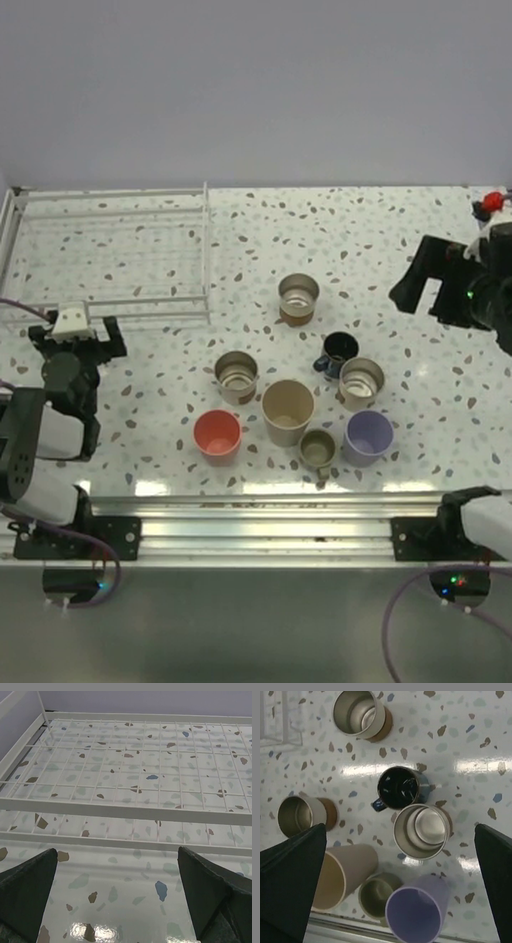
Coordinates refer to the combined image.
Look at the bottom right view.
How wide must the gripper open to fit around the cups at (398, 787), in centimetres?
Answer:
About 6.2 centimetres.
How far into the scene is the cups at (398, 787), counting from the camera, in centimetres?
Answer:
About 40.3 centimetres.
